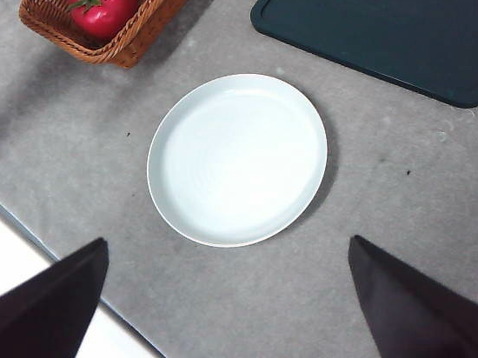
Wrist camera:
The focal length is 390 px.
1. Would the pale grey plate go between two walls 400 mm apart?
yes
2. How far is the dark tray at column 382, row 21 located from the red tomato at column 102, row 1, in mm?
313
